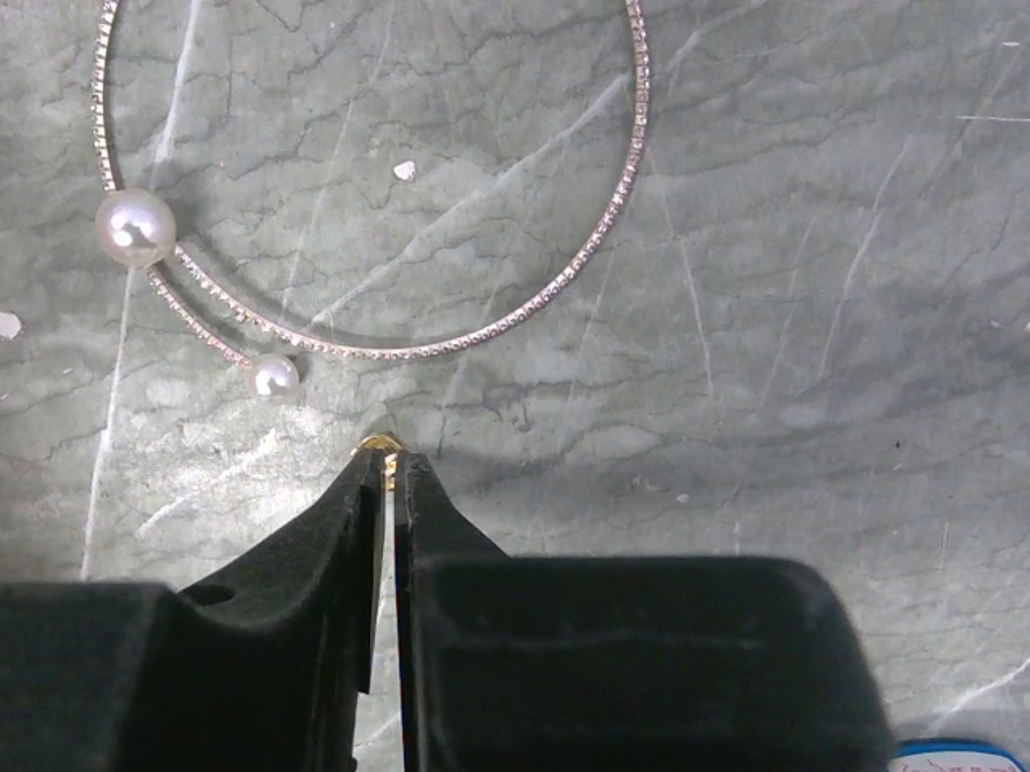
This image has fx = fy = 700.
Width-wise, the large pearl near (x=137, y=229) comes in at 1.5 cm.
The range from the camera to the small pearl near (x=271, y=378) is 15.0 cm.
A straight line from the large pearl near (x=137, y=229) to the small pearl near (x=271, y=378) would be 4.0 cm long.
